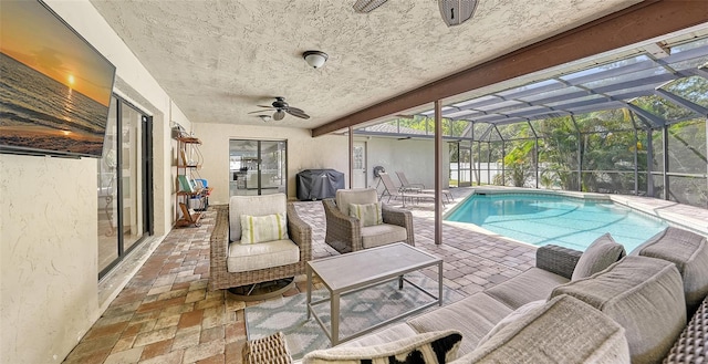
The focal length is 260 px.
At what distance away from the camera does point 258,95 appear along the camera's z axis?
4.53 meters

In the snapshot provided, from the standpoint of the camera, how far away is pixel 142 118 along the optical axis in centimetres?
386

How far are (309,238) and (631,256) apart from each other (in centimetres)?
219

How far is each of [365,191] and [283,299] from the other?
1.75 meters

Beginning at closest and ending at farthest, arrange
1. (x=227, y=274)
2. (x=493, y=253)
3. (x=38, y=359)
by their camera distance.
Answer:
(x=38, y=359) → (x=227, y=274) → (x=493, y=253)

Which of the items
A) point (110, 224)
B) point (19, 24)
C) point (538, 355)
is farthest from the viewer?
point (110, 224)

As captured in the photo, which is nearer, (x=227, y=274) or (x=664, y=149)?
(x=227, y=274)

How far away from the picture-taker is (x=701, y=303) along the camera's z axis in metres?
0.82

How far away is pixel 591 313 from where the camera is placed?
559mm

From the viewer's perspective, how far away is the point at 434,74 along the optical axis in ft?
11.5

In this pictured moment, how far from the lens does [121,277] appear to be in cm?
258

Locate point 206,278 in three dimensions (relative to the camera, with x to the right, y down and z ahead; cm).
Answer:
(-159, 103, 275)

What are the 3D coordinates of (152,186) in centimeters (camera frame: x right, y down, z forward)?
(-319, 7, 405)

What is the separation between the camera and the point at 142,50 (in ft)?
8.91

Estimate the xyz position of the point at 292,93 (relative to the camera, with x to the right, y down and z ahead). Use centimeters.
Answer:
(-105, -152, 440)

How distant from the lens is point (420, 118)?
10.7 m

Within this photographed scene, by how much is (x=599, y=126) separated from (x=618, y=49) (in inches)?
373

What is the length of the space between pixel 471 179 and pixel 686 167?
6.48 metres

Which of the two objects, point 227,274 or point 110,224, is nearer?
point 227,274

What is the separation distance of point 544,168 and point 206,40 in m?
12.2

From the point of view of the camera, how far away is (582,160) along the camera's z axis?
9461 millimetres

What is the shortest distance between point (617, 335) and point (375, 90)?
13.8 feet
